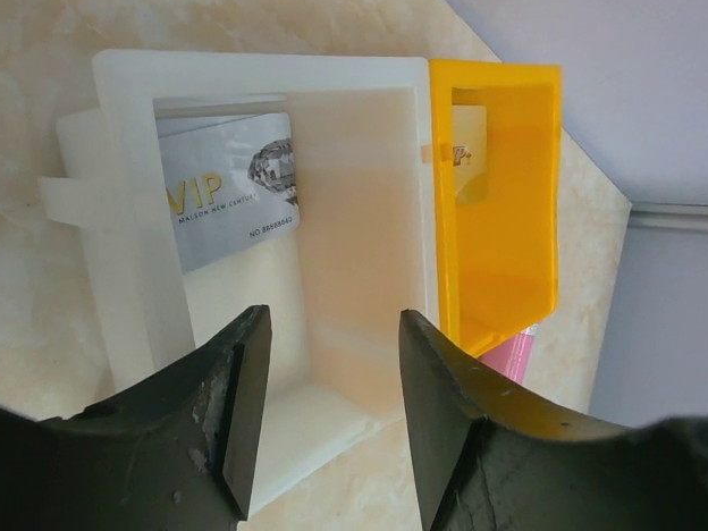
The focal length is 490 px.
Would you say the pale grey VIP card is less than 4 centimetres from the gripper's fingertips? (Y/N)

N

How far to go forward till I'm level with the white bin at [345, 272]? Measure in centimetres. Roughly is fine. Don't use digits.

seven centimetres

